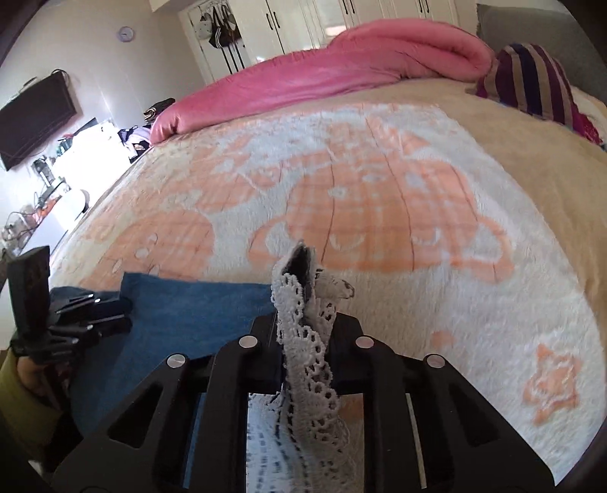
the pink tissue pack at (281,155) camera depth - can't see any pink tissue pack
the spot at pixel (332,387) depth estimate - 6 centimetres
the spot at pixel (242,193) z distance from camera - 31 centimetres
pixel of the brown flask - no brown flask in this image
